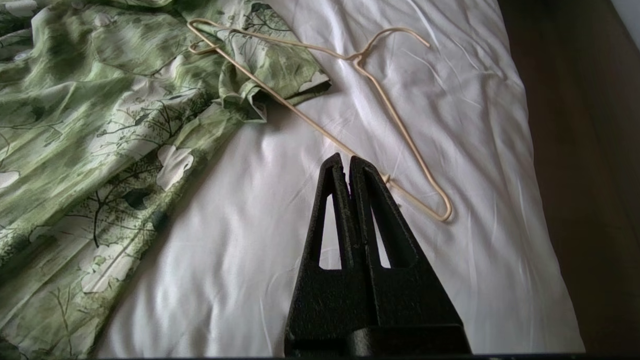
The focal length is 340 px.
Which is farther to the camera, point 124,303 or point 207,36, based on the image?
point 207,36

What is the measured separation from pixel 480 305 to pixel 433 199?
4.02 inches

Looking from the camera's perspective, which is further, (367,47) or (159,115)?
(367,47)

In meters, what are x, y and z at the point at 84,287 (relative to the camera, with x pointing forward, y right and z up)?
(0.280, -0.195, -0.089)

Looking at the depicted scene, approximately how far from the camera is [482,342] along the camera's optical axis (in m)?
0.271

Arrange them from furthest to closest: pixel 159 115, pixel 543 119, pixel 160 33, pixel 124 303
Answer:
pixel 543 119, pixel 160 33, pixel 159 115, pixel 124 303

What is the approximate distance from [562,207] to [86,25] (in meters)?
1.259

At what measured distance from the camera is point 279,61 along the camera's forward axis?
39.1 cm

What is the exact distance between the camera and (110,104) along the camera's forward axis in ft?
1.211

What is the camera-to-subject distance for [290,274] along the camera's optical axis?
11.46 inches

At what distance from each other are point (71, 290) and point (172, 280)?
81 millimetres

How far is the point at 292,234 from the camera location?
30.5 cm

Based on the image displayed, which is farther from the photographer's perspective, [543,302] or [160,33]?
[160,33]

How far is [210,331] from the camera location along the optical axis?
0.270m

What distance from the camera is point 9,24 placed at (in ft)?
1.319

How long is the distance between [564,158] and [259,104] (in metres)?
1.183

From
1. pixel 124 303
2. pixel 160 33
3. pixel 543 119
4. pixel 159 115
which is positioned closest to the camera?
pixel 124 303

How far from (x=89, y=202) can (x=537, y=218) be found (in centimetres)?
42.9

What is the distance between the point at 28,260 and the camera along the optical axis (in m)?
0.282

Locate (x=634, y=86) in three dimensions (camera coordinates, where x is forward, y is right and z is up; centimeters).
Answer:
(99.6, 93.9, 28.1)

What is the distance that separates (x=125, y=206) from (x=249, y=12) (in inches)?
11.42

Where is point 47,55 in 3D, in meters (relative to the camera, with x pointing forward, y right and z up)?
(0.381, -0.307, 0.140)

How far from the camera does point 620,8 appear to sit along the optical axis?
98.9cm
